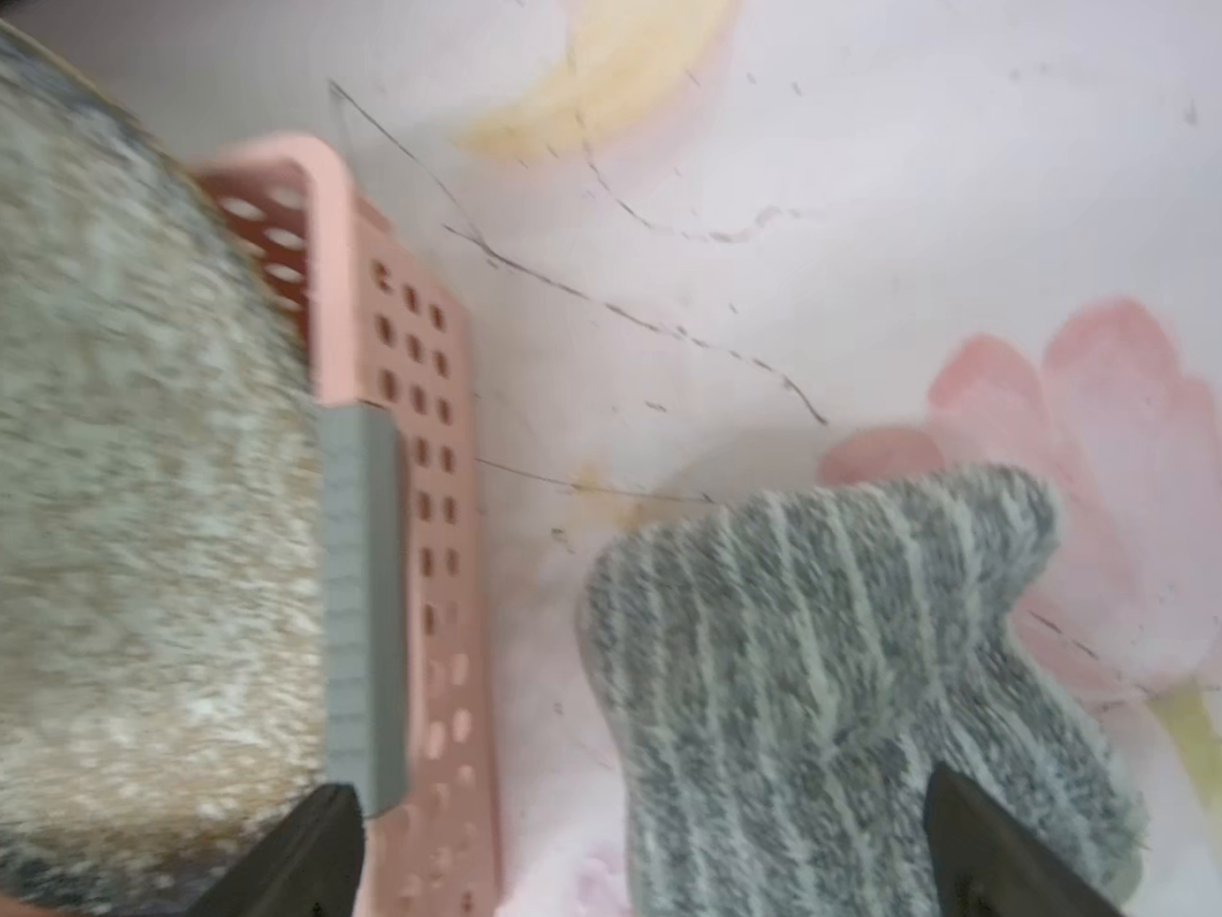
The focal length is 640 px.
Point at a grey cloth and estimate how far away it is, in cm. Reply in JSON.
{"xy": [804, 656], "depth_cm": 14.1}
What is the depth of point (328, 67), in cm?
26.4
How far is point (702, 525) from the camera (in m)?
0.158
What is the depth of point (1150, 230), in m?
0.181
